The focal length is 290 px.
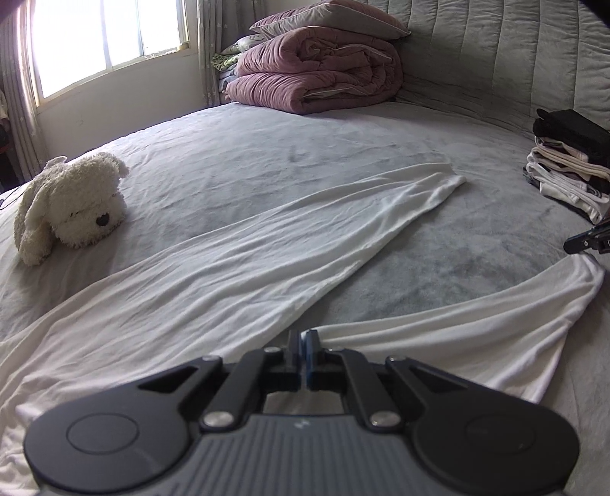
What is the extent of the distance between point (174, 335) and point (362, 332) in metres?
0.13

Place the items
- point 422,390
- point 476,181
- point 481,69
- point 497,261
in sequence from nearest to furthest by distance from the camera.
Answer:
point 422,390, point 497,261, point 476,181, point 481,69

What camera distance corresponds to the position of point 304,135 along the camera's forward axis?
571 millimetres

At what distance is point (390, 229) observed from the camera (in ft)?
0.88

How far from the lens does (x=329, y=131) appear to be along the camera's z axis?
0.58 metres

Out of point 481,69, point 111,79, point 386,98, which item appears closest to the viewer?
point 481,69

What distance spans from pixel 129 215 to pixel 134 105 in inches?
83.04

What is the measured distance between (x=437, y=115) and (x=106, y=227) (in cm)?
89.8

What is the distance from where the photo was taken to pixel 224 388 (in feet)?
0.24

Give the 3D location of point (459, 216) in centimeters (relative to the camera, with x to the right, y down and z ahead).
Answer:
(18.4, -6.0, 29.1)

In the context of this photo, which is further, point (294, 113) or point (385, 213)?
point (294, 113)

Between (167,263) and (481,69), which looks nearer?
(167,263)

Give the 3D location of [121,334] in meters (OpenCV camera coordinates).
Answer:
(-0.142, 0.051, 0.188)

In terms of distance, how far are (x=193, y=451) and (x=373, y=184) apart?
0.36m

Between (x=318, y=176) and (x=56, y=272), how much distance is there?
0.38 meters

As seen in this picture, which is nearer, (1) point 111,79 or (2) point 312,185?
(2) point 312,185

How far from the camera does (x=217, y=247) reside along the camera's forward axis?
273mm

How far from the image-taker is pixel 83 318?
0.665 ft

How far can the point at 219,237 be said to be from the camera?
0.29 m

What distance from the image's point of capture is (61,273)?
0.862 feet

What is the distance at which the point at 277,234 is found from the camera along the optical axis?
0.28 metres

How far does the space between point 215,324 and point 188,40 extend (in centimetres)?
252.7

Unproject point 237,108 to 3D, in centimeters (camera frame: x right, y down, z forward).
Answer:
(-26.2, -65.5, 102.0)
